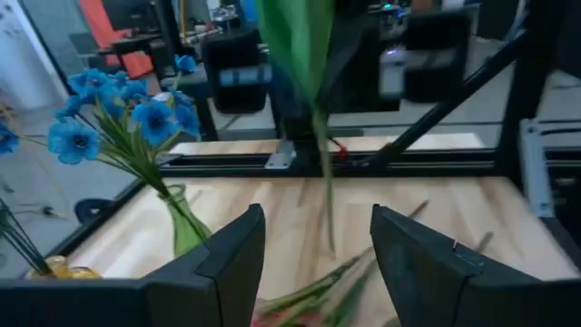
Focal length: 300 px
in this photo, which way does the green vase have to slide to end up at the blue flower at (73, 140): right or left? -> left
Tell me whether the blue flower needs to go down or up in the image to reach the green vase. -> down
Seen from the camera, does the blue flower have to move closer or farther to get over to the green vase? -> farther
